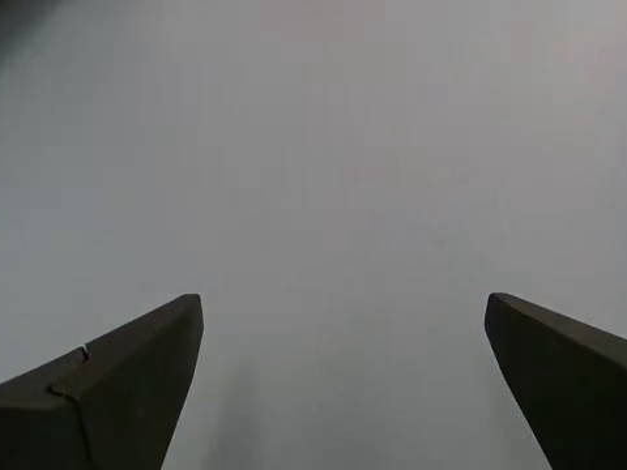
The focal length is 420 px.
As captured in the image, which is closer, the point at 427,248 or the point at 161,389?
the point at 161,389

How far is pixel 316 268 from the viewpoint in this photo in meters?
0.163

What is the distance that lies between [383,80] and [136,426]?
0.750 ft

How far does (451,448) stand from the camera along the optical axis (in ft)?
0.397

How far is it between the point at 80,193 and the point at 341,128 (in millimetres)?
130

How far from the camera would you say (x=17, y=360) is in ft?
0.447

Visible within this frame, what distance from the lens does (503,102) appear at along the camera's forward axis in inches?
9.30

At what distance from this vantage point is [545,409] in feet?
0.278

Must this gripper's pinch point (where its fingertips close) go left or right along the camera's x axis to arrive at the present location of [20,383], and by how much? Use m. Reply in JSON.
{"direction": "left", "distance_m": 0.051}

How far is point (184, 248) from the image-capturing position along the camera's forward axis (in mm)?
169

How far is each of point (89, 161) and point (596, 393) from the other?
0.215 meters

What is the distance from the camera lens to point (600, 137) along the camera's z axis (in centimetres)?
21.7

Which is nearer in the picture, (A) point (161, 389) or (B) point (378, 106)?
(A) point (161, 389)

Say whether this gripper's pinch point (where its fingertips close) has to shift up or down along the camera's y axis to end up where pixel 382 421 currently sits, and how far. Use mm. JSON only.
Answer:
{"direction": "down", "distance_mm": 35}

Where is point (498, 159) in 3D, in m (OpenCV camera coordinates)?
(0.089, -0.036, 0.206)

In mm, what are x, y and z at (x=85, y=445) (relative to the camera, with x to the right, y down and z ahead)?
(-33, 30, 59)

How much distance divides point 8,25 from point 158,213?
0.779 ft

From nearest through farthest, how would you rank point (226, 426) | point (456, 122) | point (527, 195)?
point (226, 426), point (527, 195), point (456, 122)

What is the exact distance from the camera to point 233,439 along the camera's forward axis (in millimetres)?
122

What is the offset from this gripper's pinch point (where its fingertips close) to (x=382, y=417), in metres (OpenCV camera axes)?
(0.013, 0.035, 0.017)

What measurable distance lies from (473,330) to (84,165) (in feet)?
0.616

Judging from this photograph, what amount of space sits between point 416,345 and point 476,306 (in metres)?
0.028

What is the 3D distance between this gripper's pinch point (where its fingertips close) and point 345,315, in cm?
4.1

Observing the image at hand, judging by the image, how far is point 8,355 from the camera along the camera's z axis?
0.452 ft

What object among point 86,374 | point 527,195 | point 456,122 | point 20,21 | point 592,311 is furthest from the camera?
point 20,21

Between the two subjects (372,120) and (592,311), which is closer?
(592,311)

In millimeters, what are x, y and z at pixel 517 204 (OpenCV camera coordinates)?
(90, -13, 187)
